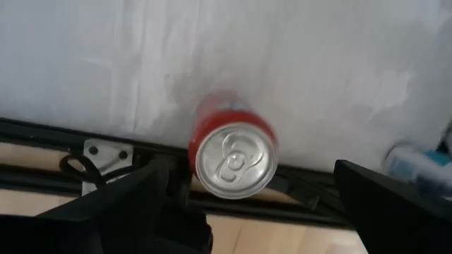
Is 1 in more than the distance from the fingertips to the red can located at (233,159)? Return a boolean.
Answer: False
